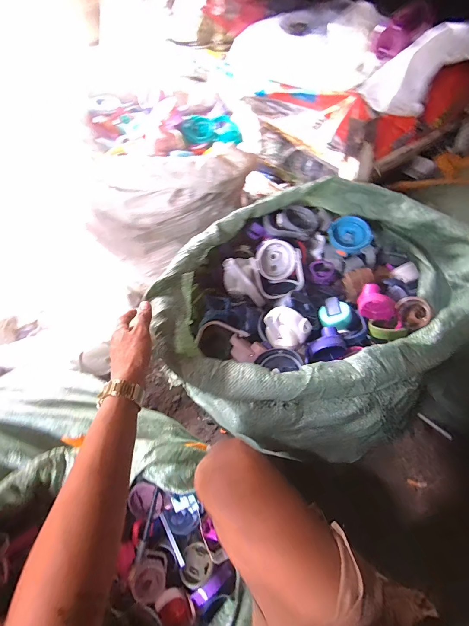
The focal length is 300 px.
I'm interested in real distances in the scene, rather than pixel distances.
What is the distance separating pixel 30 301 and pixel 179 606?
98.7cm

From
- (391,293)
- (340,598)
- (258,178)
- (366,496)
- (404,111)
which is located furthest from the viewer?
(258,178)

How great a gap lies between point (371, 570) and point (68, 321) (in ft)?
3.39

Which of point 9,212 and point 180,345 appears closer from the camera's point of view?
point 180,345

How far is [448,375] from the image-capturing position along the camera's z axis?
0.78m

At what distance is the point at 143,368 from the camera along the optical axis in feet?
1.35

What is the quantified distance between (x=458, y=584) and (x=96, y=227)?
4.211 feet

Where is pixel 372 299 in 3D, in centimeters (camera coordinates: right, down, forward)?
(27.0, -2.6, 58.8)

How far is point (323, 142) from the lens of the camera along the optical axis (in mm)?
817

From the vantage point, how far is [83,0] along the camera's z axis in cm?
181.4

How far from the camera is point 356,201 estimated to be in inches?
29.08

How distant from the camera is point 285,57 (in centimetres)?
91.3

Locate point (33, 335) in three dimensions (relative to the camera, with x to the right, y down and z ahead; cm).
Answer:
(-65.3, 7.4, 98.2)

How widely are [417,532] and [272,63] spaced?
138.2 centimetres

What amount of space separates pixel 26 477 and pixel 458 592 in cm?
97.6

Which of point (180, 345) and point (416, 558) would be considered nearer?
point (180, 345)

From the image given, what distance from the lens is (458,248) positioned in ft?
2.07

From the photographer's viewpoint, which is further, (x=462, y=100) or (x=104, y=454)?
(x=462, y=100)

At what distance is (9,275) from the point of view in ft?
3.67

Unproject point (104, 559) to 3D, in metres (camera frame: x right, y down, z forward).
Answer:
(-0.125, 0.237, 0.291)

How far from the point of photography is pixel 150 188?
72.5 centimetres

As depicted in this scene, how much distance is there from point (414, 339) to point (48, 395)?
2.577 ft

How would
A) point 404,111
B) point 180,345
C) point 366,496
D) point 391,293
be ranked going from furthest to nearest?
1. point 366,496
2. point 404,111
3. point 391,293
4. point 180,345
